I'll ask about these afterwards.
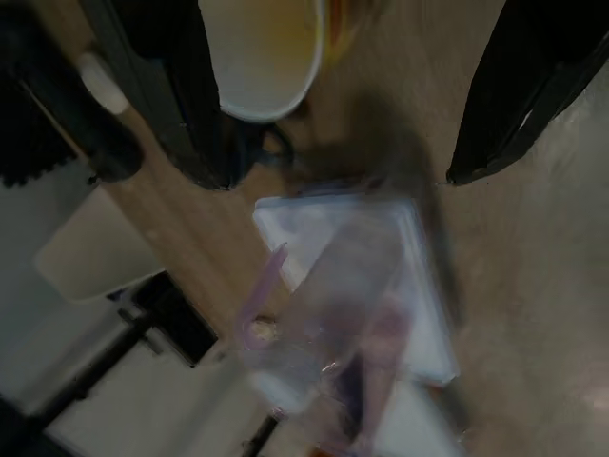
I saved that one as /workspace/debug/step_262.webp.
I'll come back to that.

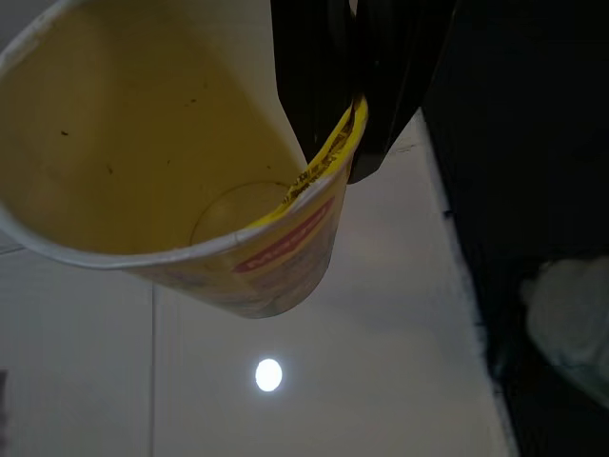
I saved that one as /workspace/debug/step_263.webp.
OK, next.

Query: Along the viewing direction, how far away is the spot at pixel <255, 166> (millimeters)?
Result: Measured from the camera, the spot at pixel <255, 166> is 142 mm away.
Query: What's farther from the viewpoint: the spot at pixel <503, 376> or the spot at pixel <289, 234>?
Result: Measured from the camera, the farther of the spot at pixel <503, 376> and the spot at pixel <289, 234> is the spot at pixel <503, 376>.
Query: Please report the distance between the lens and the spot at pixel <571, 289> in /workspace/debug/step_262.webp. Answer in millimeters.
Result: From the lens, the spot at pixel <571, 289> in /workspace/debug/step_262.webp is about 238 mm away.
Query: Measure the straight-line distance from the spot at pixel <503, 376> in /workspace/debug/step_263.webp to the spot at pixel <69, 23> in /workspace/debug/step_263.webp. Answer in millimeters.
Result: The Euclidean distance from the spot at pixel <503, 376> in /workspace/debug/step_263.webp to the spot at pixel <69, 23> in /workspace/debug/step_263.webp measures 411 mm.
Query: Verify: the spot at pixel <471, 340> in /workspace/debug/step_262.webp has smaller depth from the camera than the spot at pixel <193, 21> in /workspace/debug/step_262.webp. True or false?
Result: False
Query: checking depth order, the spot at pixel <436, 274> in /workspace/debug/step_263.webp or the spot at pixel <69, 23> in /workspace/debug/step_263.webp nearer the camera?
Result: Of the spot at pixel <436, 274> in /workspace/debug/step_263.webp and the spot at pixel <69, 23> in /workspace/debug/step_263.webp, the one in front from the camera's view is the spot at pixel <69, 23> in /workspace/debug/step_263.webp.
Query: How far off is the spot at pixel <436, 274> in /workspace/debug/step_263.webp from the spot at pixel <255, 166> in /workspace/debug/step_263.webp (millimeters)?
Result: The spot at pixel <255, 166> in /workspace/debug/step_263.webp and the spot at pixel <436, 274> in /workspace/debug/step_263.webp are 305 mm apart.
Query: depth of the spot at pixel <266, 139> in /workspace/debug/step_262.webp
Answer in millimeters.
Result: The estimated depth of the spot at pixel <266, 139> in /workspace/debug/step_262.webp from the camera is 296 mm.
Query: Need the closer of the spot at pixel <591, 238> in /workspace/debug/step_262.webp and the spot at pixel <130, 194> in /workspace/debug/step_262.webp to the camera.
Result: Out of the spot at pixel <591, 238> in /workspace/debug/step_262.webp and the spot at pixel <130, 194> in /workspace/debug/step_262.webp, closest to the camera is the spot at pixel <591, 238> in /workspace/debug/step_262.webp.
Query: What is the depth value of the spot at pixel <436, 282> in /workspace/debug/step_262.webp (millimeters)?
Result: The estimated depth of the spot at pixel <436, 282> in /workspace/debug/step_262.webp from the camera is 309 mm.
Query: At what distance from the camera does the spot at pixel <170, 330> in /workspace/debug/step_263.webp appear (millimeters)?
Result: The spot at pixel <170, 330> in /workspace/debug/step_263.webp is at a depth of 432 mm.
